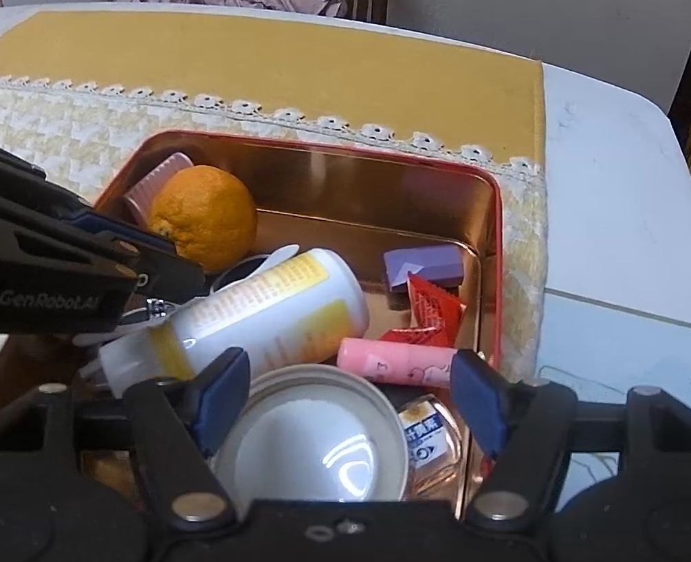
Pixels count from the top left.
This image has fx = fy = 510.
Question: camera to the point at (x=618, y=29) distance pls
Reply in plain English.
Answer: Roughly 37.0 inches from the viewpoint.

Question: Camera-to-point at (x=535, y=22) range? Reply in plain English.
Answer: 39.5 inches, roughly.

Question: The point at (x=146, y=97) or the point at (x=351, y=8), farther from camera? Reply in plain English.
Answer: That would be the point at (x=351, y=8).

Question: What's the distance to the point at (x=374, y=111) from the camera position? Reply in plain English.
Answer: The depth is 14.6 inches.

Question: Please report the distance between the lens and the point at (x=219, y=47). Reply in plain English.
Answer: 17.5 inches, roughly.

